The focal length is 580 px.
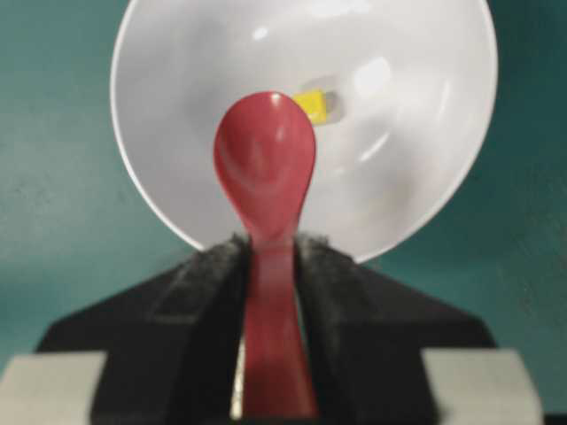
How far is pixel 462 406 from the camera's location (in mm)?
70

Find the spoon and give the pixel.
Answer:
[267, 163]

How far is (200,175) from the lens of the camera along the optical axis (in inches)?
9.10

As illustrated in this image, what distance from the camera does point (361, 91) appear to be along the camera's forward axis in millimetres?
246

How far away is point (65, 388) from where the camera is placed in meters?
0.071

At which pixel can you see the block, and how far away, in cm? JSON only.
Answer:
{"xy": [314, 105], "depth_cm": 23.4}

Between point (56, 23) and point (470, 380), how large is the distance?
0.938 ft

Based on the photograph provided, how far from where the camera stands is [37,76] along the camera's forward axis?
29.6 centimetres

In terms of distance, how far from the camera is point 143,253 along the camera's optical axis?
0.285m

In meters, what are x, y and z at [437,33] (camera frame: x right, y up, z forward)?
(0.061, 0.072, 0.222)

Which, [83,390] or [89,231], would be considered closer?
[83,390]

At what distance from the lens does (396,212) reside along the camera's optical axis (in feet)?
0.675

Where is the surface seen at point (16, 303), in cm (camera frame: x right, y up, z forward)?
(-14.0, -4.4, 30.6)

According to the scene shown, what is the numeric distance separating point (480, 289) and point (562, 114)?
79 mm

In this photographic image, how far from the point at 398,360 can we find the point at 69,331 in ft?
0.151

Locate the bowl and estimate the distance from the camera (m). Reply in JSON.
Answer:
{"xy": [399, 177], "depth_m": 0.221}

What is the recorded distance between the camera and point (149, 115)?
0.227 m

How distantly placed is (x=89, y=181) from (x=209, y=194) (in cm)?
9.4

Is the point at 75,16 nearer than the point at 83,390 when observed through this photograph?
No
